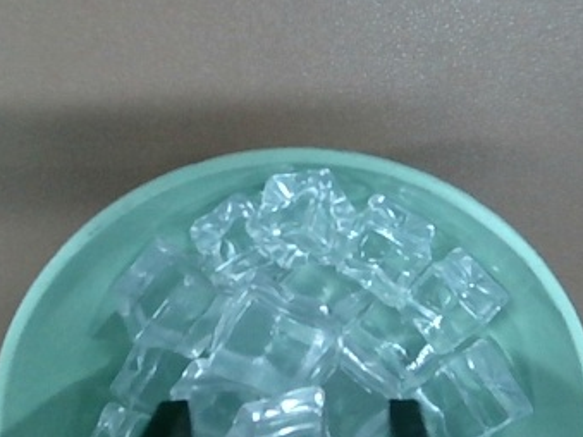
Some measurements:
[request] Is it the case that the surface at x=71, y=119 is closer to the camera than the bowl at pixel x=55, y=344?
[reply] no
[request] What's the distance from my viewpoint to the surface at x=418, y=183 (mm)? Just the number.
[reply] 129
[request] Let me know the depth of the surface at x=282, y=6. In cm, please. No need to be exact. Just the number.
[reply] 18
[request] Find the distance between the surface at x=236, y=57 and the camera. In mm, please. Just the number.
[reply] 182
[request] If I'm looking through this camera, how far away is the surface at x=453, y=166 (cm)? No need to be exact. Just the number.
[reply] 18
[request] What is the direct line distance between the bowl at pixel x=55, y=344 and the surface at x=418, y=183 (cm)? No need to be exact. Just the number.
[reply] 9
